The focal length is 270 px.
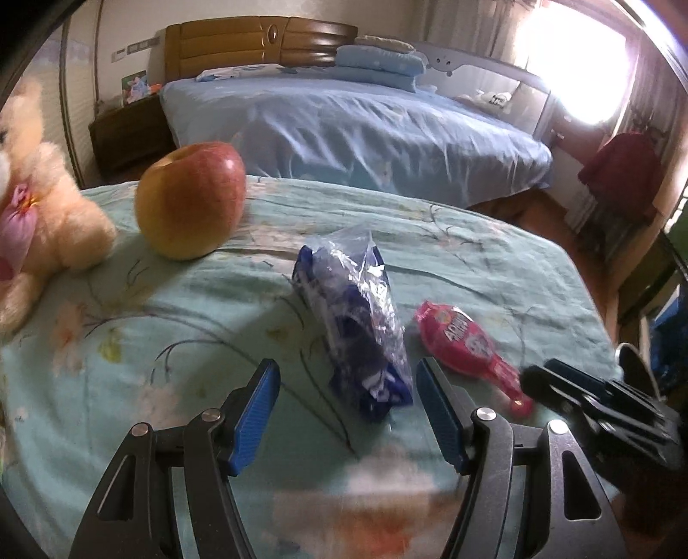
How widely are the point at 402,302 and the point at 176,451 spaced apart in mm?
157

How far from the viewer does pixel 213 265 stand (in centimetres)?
17.3

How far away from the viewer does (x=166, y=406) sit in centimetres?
10.9

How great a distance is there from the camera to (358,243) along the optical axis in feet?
0.45

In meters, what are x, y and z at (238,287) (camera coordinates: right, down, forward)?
(-0.073, -0.005, 0.166)

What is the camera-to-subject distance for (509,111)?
1.18 meters

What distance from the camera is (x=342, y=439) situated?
119 millimetres

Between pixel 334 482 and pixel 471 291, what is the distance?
0.17 metres

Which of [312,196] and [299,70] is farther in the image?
[299,70]

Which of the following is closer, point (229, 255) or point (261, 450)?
point (261, 450)

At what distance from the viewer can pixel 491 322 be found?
0.588 ft

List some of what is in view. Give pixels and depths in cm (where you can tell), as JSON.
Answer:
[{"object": "pink sweet packet", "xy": [465, 344], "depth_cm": 14.5}, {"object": "blue bed", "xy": [366, 129], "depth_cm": 34.9}, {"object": "red-yellow apple", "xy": [189, 202], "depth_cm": 13.6}, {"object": "cream teddy bear", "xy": [39, 224]}]

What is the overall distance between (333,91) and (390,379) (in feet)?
1.64

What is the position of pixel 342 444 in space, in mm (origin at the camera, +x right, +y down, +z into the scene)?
(-3, 74, 117)

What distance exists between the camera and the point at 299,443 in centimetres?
11.4

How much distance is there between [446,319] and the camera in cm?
15.3

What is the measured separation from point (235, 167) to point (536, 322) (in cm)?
26.8

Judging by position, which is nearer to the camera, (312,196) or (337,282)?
(337,282)
